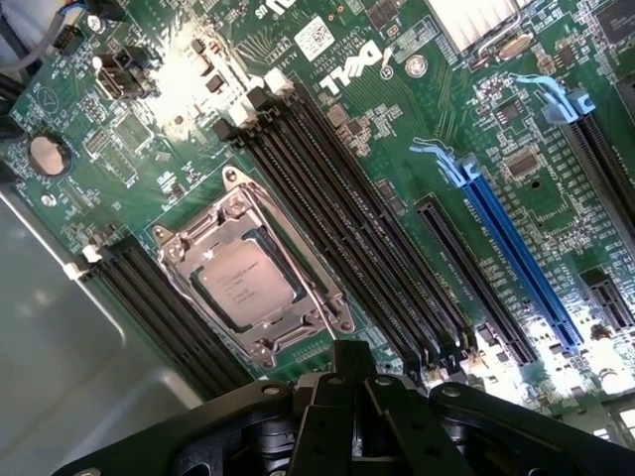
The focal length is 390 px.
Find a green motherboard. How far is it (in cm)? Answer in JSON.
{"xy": [515, 130], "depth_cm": 14.9}
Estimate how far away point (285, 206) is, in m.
0.182
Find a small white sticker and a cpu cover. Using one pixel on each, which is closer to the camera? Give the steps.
Small white sticker: at (313, 38), depth ≈ 15.3 cm
Cpu cover: at (192, 248), depth ≈ 19.7 cm
Comparison: 15.3 < 19.7
Closer: small white sticker
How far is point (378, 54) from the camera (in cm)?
15.0
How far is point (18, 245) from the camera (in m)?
0.210
